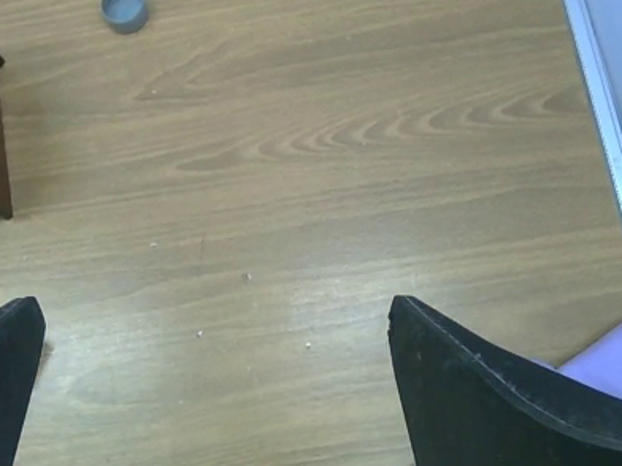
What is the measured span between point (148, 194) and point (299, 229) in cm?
10.8

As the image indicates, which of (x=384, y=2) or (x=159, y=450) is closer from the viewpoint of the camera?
(x=159, y=450)

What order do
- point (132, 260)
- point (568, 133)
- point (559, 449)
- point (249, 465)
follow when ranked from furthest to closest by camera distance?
point (568, 133) > point (132, 260) > point (249, 465) > point (559, 449)

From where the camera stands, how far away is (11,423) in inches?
4.86

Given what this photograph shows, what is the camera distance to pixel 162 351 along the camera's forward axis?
401 millimetres

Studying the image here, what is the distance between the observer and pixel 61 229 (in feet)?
1.373

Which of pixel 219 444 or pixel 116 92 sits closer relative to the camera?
pixel 219 444

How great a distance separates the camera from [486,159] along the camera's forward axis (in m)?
0.435

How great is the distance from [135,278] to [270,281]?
0.299 feet

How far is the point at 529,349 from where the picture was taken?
406 millimetres

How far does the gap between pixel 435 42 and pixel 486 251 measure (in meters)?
0.154

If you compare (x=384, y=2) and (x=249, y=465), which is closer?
(x=249, y=465)

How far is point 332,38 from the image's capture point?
0.455 meters

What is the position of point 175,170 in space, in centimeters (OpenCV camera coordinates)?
(-9.6, -4.4, 43.0)

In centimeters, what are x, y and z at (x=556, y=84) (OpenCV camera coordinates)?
(16.7, -10.2, 44.9)

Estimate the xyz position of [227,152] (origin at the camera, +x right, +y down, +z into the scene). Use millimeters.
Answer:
(-59, -56, 433)

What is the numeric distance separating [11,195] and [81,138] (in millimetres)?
64

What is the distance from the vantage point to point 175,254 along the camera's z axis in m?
0.416

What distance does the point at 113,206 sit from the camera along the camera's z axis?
42.3 cm

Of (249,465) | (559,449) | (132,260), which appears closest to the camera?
(559,449)

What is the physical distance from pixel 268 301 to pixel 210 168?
0.334 feet

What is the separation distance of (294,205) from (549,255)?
6.61 inches

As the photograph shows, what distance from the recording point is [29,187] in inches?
16.72
